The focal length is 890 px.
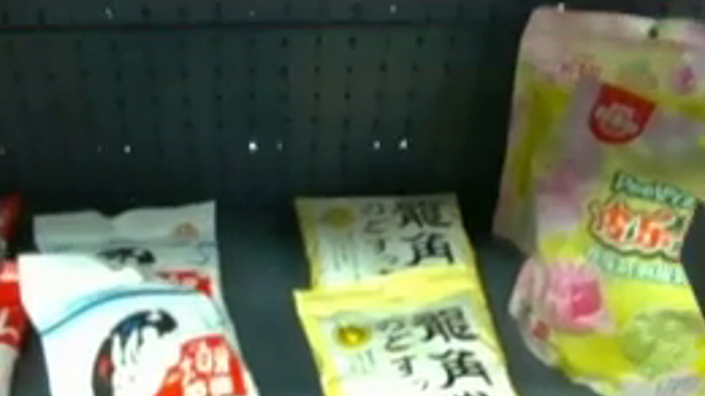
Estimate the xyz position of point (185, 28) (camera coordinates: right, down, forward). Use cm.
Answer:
(-10.2, -10.2, 54.6)

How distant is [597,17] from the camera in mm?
535

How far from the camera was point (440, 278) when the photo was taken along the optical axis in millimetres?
580

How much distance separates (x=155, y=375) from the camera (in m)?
0.47

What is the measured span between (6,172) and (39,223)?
0.167 ft

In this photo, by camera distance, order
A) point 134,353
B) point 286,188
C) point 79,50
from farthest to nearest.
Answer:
point 286,188, point 79,50, point 134,353

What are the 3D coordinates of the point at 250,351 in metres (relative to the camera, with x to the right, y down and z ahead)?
(-0.063, 0.095, 0.543)

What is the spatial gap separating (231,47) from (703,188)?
0.28 metres

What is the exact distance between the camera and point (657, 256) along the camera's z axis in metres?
0.49

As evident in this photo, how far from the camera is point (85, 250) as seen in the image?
22.26 inches

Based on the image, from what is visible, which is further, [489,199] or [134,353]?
[489,199]

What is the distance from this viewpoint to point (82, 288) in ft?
1.61

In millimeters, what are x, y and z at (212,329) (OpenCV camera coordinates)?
(-79, 74, 494)

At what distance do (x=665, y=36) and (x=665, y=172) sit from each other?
99mm

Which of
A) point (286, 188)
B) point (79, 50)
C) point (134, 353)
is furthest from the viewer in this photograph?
point (286, 188)

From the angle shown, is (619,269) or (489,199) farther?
(489,199)

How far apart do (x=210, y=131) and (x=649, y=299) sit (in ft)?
0.96

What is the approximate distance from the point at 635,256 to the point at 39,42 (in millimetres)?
369

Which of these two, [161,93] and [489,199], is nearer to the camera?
[161,93]

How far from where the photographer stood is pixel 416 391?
1.670 ft

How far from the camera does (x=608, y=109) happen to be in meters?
0.51

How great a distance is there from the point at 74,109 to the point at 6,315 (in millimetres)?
142

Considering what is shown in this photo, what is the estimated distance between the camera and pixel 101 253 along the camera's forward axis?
1.843ft
